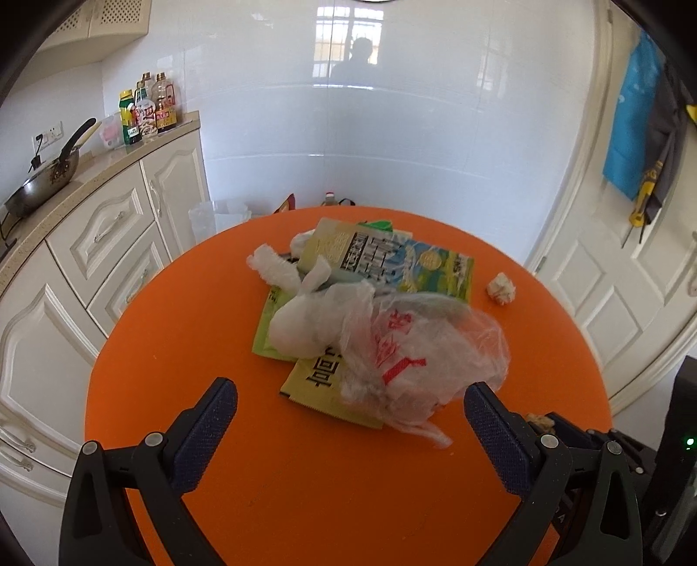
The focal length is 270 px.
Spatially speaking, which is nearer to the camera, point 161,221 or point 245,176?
point 161,221

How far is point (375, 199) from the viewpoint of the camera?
1154mm

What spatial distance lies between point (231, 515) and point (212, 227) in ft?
3.56

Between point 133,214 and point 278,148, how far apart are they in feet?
2.05

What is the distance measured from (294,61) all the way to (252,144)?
1.283 feet

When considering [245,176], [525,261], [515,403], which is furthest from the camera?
[525,261]

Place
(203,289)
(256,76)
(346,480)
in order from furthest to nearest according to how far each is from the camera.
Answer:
(256,76), (203,289), (346,480)

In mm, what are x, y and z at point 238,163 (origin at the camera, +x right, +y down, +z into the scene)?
(-472, -558, 1017)

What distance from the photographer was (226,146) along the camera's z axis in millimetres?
957

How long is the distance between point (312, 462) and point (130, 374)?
8.49 inches

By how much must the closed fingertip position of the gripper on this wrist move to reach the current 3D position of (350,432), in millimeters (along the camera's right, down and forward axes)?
(2, 83, 84)

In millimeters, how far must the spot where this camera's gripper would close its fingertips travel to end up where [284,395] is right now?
127

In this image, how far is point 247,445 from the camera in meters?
0.19

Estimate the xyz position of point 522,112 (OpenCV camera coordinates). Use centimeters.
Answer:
(73.3, -76.5, 80.0)

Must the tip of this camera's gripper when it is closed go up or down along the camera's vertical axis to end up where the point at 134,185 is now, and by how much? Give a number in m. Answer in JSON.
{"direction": "up", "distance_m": 0.359}

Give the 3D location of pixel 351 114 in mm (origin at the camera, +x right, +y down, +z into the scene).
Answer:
(9, -683, 891)

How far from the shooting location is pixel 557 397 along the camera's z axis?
0.24 meters

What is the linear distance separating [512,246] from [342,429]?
1447 mm

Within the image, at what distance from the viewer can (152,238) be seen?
74.4cm

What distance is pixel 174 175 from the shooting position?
0.80 metres

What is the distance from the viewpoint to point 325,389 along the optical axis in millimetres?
225

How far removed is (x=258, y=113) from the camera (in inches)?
34.27

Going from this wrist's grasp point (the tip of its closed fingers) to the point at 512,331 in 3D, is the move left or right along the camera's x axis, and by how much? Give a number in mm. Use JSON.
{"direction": "right", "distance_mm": 210}

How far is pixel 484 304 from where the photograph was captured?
338 mm

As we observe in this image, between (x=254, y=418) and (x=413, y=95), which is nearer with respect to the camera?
(x=254, y=418)

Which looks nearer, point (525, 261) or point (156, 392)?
point (156, 392)

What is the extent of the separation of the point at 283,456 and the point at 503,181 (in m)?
1.31
